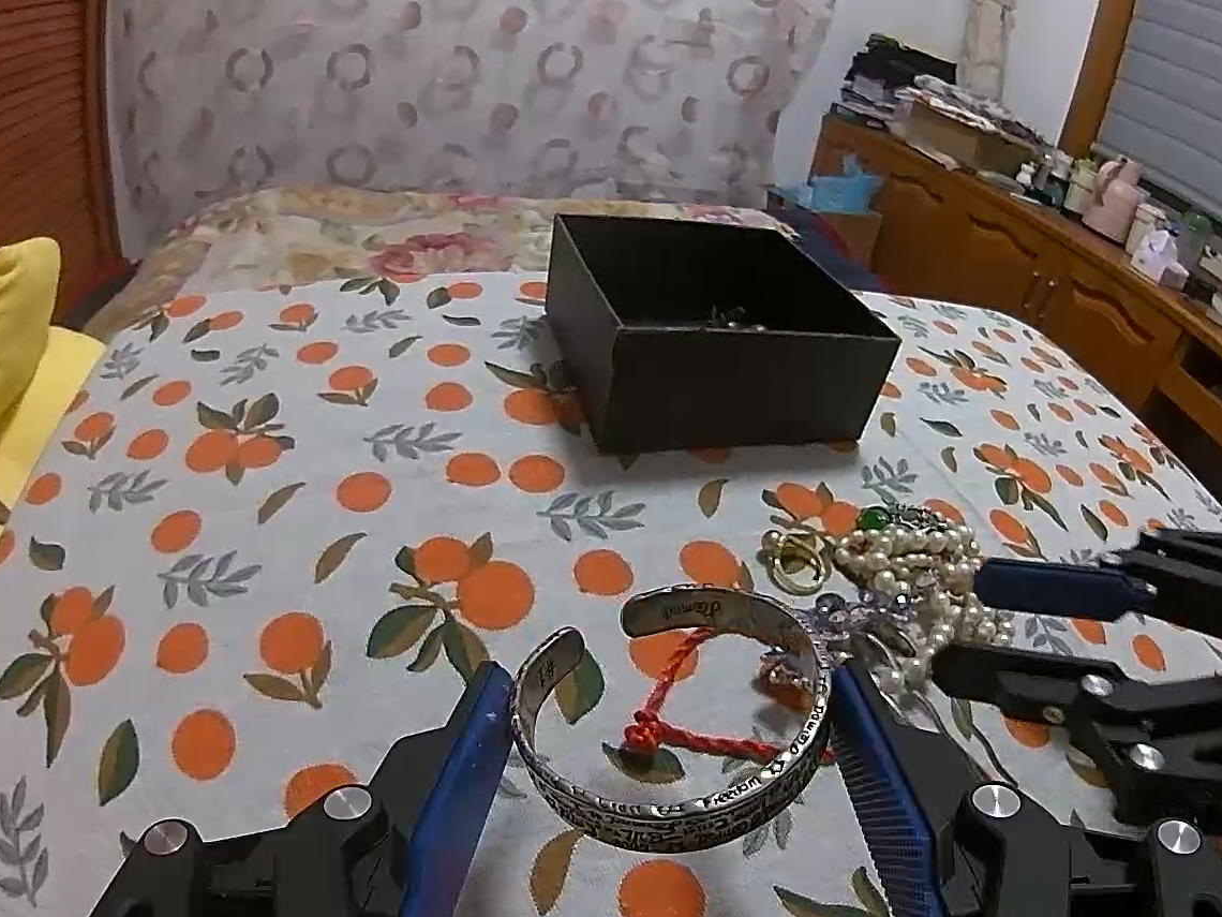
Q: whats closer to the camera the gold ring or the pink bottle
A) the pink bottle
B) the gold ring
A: B
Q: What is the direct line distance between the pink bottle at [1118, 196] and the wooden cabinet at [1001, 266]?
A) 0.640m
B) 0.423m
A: B
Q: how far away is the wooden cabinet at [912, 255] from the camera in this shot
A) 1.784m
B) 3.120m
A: A
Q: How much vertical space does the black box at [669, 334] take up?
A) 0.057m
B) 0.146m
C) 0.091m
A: A
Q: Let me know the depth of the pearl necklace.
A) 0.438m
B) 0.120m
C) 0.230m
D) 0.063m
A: C
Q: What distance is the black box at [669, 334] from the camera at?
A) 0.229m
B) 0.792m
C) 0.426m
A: A
